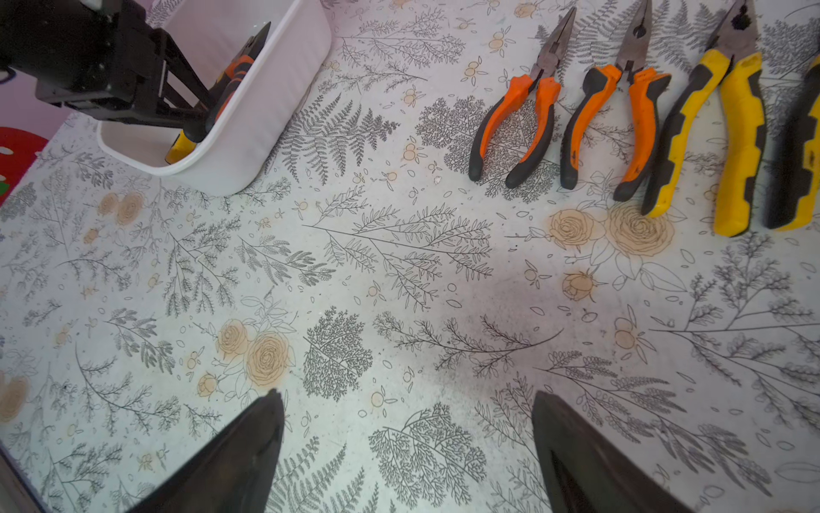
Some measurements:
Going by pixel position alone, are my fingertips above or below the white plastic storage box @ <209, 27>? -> below
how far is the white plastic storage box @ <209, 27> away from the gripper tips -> 43.0 cm
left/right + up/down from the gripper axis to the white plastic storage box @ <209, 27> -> left 22.4 cm, up 15.4 cm
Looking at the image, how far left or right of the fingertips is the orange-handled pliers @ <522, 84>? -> right 9.3 cm
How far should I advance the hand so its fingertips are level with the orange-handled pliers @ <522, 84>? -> 19.9 cm
